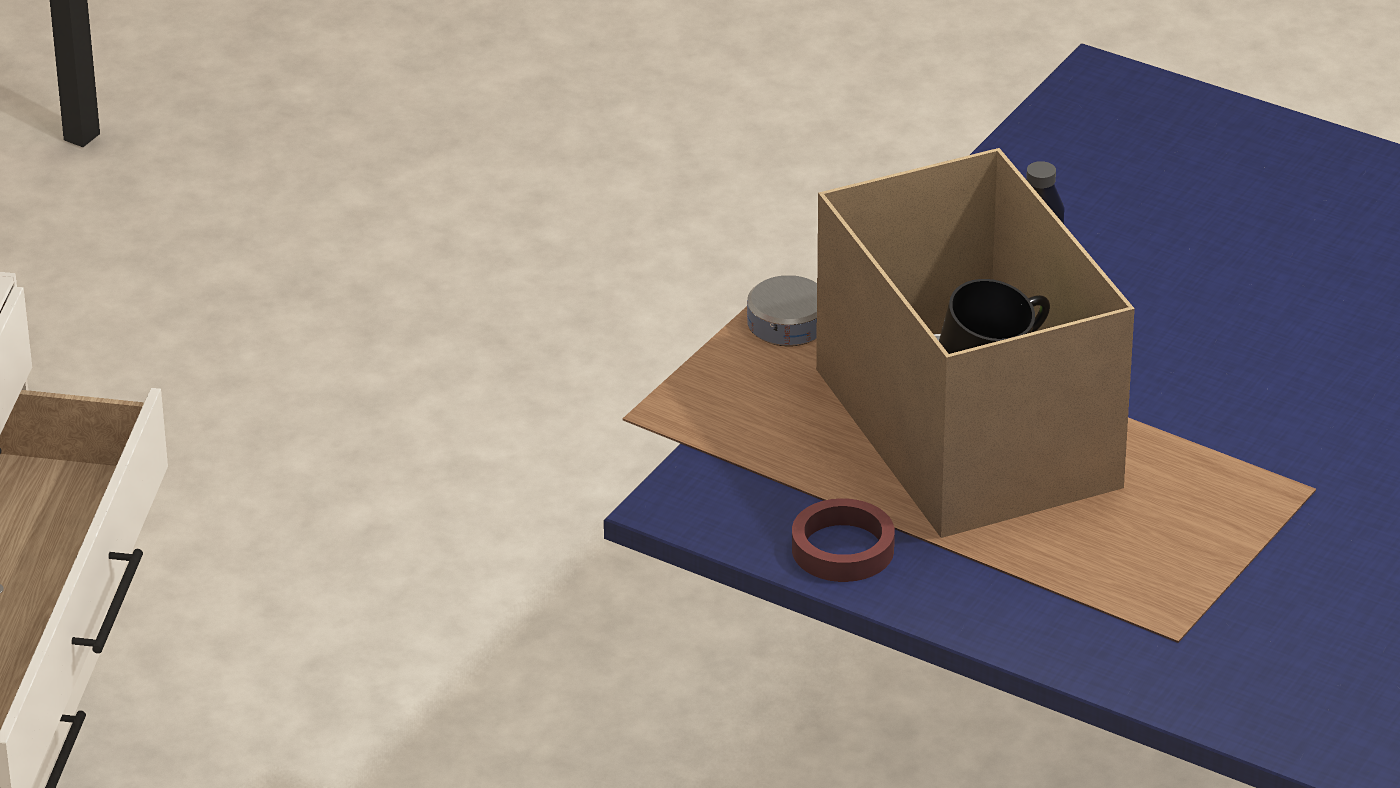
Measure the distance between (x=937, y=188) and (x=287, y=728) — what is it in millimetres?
1285

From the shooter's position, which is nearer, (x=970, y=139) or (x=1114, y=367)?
(x=1114, y=367)

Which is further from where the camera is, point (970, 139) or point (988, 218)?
point (970, 139)

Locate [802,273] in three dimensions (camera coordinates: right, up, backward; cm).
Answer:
(13.7, 16.1, -652.8)

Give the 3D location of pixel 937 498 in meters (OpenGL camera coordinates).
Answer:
(0.231, -0.102, -4.765)

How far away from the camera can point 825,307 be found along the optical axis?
16.182 feet

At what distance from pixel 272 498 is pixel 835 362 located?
1388 mm

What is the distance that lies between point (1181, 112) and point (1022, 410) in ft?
2.498

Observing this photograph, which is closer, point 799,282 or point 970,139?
point 799,282

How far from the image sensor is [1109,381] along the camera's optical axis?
15.595 ft

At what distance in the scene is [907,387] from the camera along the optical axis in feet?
15.645

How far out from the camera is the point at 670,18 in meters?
7.031

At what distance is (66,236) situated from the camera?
6605mm

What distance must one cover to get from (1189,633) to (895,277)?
1.746 feet

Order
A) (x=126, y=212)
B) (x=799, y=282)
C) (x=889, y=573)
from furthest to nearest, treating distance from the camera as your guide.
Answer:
1. (x=126, y=212)
2. (x=799, y=282)
3. (x=889, y=573)

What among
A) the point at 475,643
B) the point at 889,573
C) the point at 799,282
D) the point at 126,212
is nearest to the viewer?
the point at 889,573

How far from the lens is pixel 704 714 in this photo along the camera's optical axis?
5.811 meters

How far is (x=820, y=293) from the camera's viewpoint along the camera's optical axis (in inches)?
194.34

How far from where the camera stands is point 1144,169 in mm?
5294

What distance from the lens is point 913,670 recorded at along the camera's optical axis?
5.873 meters

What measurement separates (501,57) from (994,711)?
155.9 centimetres

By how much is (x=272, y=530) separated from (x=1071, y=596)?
1647 millimetres

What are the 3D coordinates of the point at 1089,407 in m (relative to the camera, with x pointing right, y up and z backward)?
(0.379, -0.013, -4.763)
